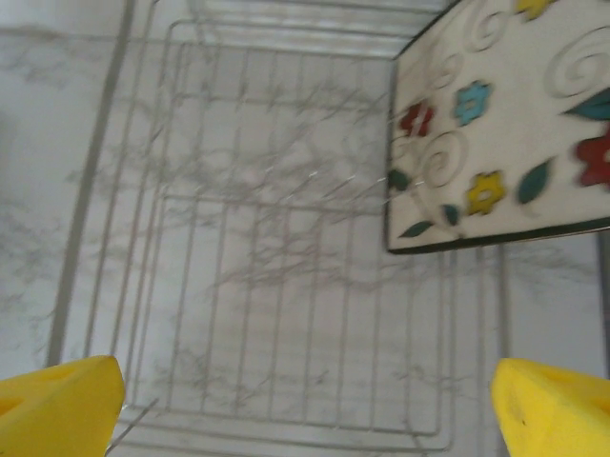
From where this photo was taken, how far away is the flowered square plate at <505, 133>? 25.7 centimeters
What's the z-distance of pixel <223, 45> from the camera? 40.9 centimeters
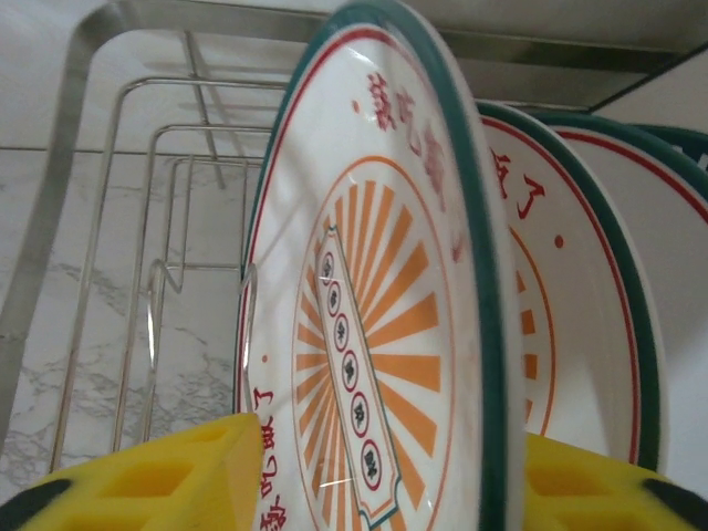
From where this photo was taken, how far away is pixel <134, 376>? 23.3 centimeters
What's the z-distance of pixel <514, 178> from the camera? 12.3 centimeters
